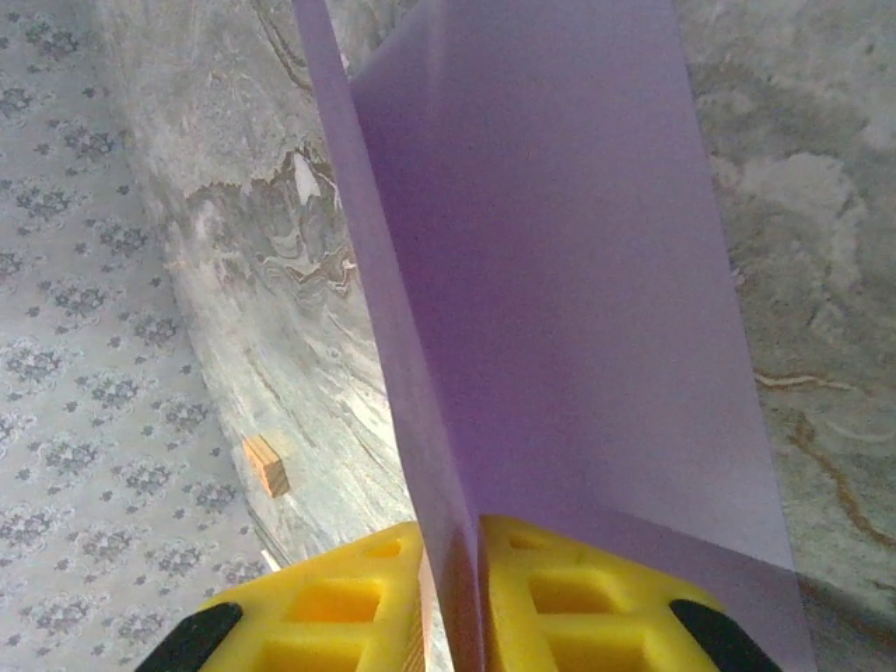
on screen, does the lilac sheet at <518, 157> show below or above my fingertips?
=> Above.
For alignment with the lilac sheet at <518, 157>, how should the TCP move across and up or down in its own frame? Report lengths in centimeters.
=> 1.2 centimeters right, 5.8 centimeters up.
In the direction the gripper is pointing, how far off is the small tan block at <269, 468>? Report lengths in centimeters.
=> 25.8 centimeters.
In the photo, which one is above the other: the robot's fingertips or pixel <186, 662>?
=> The robot's fingertips.
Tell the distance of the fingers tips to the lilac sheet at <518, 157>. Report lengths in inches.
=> 2.8 inches.
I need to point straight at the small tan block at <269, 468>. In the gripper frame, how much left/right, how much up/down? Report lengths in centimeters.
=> 13.5 centimeters left, 19.1 centimeters down.
